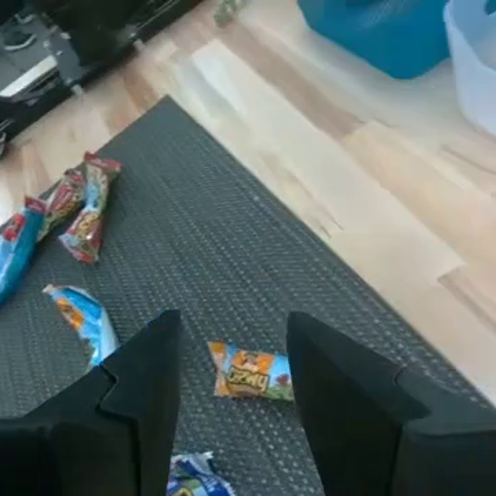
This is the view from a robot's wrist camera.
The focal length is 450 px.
Can you see if the orange bar at pixel (248,372) is left of the fingertips? Answer in JSON.
Answer:
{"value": false}
Give me the range from the camera to the orange bar at pixel (248,372). Report lengths in inches. Answer in JSON.
Answer:
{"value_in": 10.9}
How far do you have to raise or lower the gripper, in its own frame, to point straight at the orange bar at pixel (248,372) (inches)? Answer in JSON. Positive means down.
Answer:
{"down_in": 4.4}
